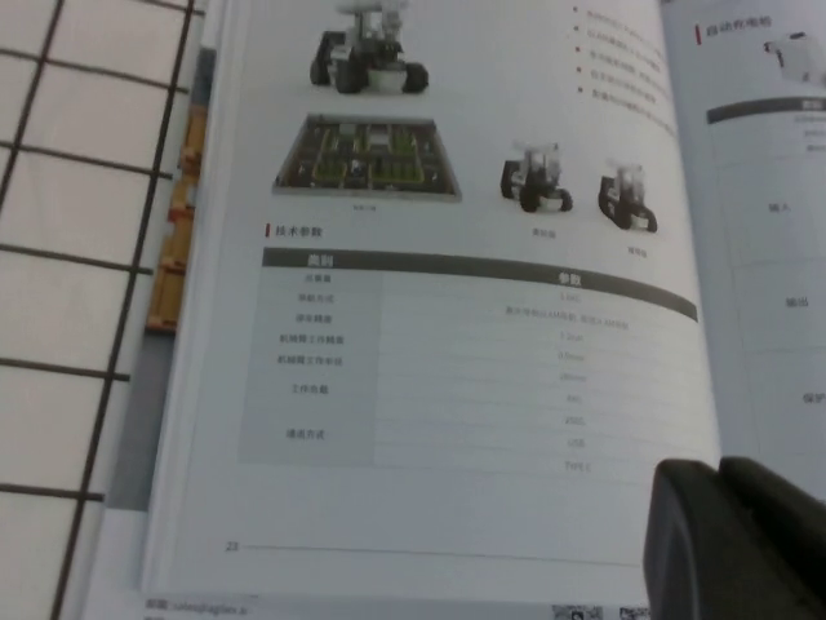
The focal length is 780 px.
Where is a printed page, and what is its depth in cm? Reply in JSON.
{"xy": [454, 371], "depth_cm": 29.9}
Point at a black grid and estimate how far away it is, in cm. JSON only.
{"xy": [133, 270], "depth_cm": 29.8}
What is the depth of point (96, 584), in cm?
25.5
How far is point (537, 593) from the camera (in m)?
0.277
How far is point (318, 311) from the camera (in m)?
0.297
